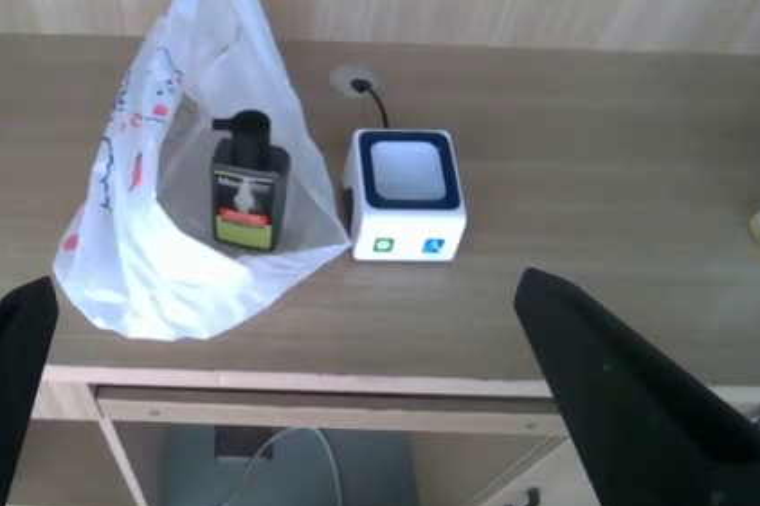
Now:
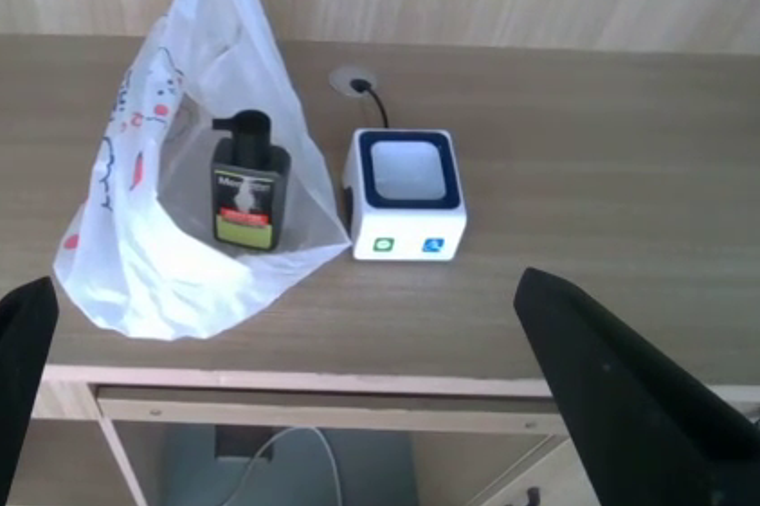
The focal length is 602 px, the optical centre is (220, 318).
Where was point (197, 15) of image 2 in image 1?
[196, 15]
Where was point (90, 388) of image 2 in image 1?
[90, 388]
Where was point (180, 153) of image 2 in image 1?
[180, 154]
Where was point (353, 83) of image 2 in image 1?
[354, 83]
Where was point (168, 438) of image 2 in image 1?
[167, 438]
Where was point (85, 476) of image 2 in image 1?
[85, 476]
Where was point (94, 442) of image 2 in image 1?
[94, 442]
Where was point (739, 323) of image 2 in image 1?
[739, 323]
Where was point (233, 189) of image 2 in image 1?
[232, 190]
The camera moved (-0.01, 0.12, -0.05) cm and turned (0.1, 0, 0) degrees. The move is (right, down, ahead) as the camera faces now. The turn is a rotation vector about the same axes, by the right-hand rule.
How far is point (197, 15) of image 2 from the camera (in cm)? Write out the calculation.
Match in image 1: (196, 15)
Lens distortion: small
Without the rotation = (196, 15) rotated by (-0.1, 0, 0) degrees = (196, 16)
Parallax in x = 196 - 197 = -1 px, too small to triangulate
Depth by eye ≈ 49.6 cm
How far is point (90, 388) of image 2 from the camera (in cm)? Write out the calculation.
Match in image 1: (90, 388)
Lens distortion: small
Without the rotation = (90, 388) rotated by (-0.1, 0, 0) degrees = (90, 389)
Parallax in y = 389 - 388 = 1 px, too small to triangulate
Depth by eye ≈ 56.2 cm
